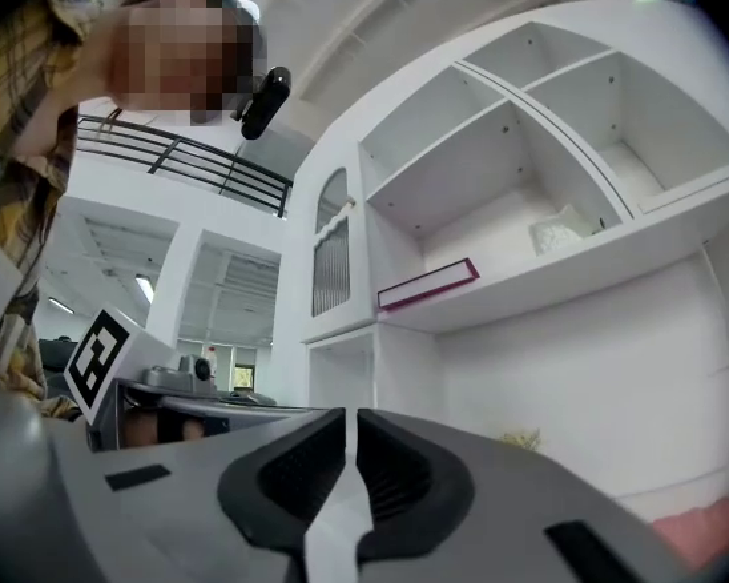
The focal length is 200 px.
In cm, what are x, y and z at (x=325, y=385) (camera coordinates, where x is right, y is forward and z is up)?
(-11.5, 55.2, -27.7)

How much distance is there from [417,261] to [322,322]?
314mm

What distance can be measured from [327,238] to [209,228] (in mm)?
1681

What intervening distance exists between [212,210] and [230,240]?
0.351 metres

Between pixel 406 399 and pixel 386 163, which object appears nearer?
pixel 406 399

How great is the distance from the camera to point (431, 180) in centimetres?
43.1

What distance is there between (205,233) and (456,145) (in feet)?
6.840

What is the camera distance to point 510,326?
0.391 m

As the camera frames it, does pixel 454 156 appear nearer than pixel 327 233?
Yes

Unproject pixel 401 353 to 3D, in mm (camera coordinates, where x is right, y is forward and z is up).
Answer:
(74, 388, -123)

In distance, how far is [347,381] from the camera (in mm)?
605

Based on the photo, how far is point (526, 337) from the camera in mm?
361

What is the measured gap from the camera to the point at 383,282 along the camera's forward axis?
419 mm

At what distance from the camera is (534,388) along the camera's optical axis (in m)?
0.319

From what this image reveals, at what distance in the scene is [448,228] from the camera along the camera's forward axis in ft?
1.831

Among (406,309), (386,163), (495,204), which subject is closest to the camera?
(406,309)

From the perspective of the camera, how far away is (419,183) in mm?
439

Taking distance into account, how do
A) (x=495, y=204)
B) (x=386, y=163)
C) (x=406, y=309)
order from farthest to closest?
(x=386, y=163)
(x=495, y=204)
(x=406, y=309)

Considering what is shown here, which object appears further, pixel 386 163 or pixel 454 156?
pixel 386 163

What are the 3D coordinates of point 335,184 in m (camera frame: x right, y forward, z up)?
(-0.098, 0.664, 0.380)

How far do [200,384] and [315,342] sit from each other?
39.2 cm

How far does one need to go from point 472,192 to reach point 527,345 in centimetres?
38.4

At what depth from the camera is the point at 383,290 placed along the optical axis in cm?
34.7
